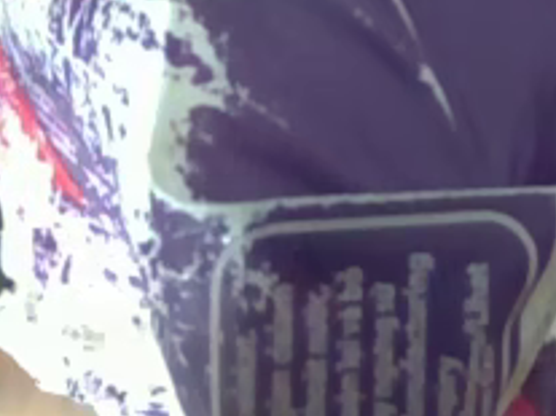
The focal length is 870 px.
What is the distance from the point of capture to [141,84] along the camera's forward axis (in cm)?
6.8

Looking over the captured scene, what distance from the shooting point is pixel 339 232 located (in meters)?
0.063

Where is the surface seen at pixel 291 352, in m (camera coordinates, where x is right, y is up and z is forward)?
(0.001, -0.010, 0.064)

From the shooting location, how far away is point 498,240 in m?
0.065

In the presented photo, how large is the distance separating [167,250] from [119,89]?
14 mm

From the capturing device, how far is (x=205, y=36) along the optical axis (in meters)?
0.065

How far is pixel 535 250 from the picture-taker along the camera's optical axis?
0.066 meters

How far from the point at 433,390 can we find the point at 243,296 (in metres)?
0.016

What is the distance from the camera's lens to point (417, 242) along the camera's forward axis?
64mm

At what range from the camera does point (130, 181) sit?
0.070 m

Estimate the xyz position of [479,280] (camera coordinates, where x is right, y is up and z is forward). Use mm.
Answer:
(15, -5, 65)

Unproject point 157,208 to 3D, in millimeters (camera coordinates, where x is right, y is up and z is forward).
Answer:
(-9, 0, 66)

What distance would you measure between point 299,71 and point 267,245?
1.3cm

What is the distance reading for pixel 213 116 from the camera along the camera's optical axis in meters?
0.064

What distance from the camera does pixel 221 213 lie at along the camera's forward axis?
63 millimetres

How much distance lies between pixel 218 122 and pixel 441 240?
18 millimetres

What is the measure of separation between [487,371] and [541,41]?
1.08 inches

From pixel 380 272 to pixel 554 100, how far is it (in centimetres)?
2.1
